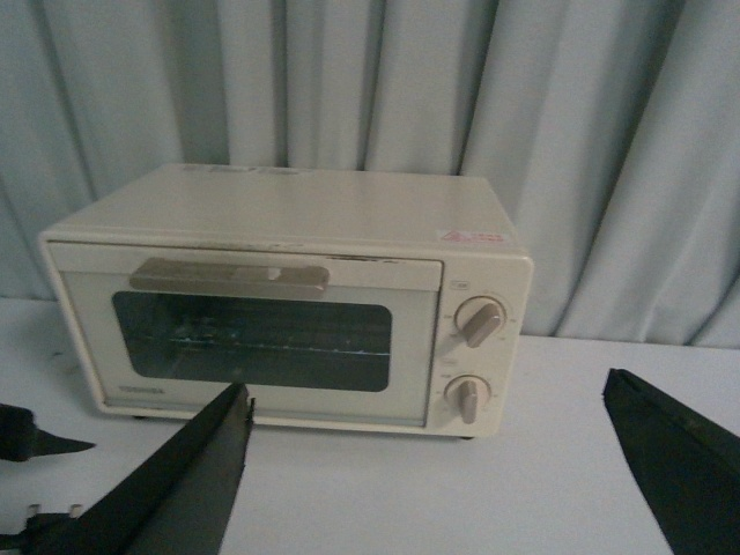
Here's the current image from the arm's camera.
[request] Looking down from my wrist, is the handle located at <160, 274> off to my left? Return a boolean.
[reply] true
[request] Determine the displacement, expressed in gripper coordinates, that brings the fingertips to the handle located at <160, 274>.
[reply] 0.148 metres to the left, 0.078 metres down, 0.190 metres forward
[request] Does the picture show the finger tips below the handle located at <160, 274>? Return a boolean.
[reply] true
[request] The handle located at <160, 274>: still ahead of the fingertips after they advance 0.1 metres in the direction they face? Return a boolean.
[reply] true
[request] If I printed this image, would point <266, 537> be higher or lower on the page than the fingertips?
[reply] lower
